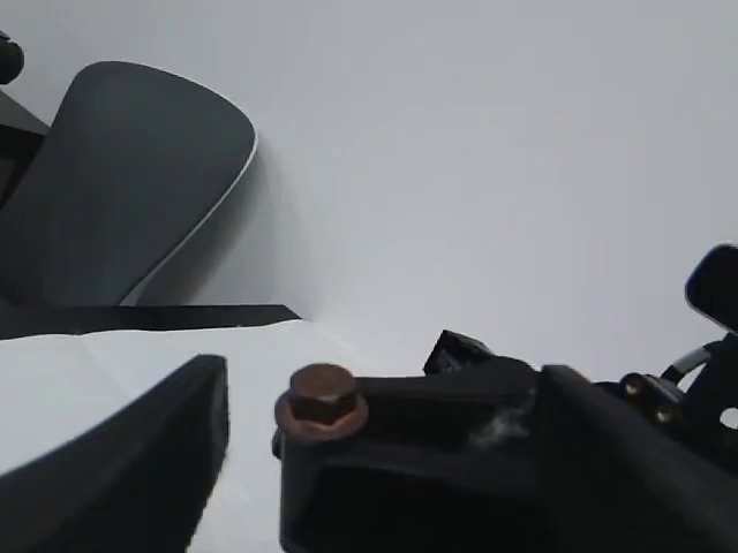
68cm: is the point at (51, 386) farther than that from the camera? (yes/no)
No.
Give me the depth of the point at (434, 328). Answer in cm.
81.7cm.
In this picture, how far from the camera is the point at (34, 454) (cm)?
41.2cm.
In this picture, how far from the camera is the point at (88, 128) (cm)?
105.6cm.
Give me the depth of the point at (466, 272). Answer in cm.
79.3cm.
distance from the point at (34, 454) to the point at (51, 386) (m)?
0.090m.
